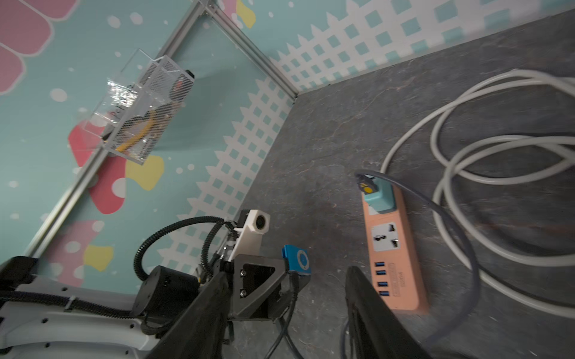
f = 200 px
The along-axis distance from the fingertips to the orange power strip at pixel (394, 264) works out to 11.4 centimeters.
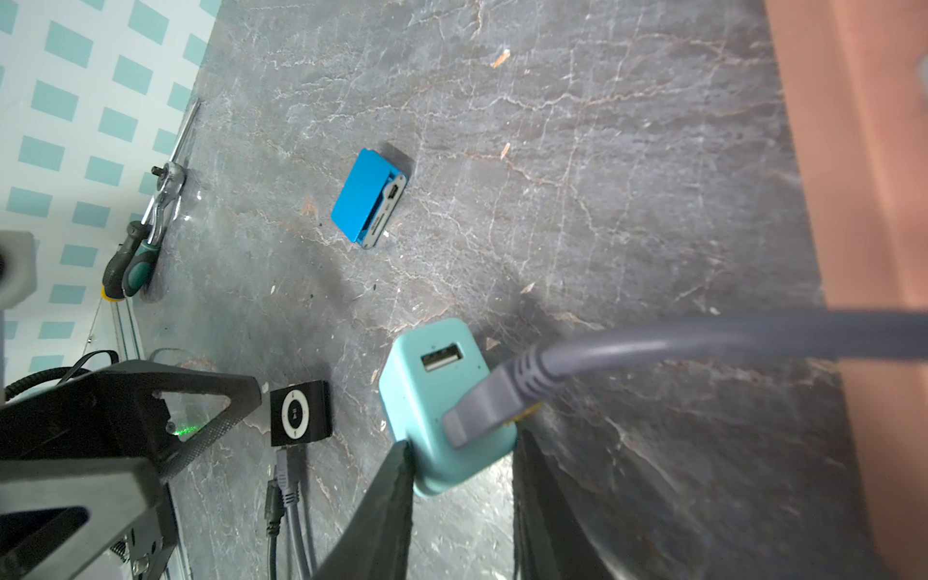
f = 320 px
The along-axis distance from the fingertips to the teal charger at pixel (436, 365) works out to 1.6 centimeters.
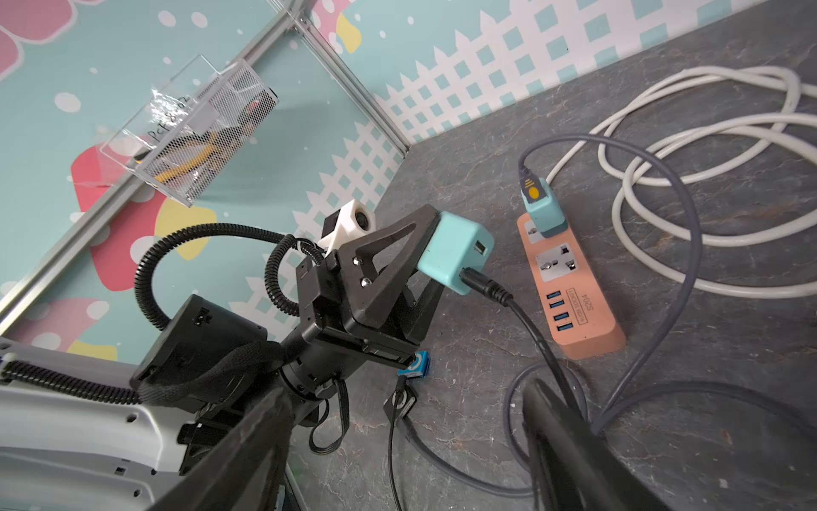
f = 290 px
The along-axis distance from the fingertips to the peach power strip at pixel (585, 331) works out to 12.0 centimeters.
